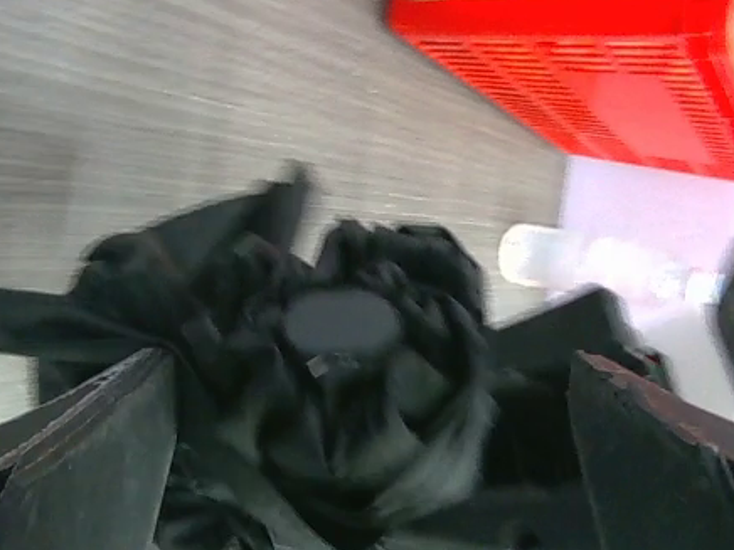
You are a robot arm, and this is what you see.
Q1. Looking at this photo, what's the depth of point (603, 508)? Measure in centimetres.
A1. 12.4

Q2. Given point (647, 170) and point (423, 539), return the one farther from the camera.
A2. point (647, 170)

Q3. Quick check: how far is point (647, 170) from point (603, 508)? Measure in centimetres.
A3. 75.4

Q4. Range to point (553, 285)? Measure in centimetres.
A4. 68.3

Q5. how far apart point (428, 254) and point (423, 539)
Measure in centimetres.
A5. 8.3

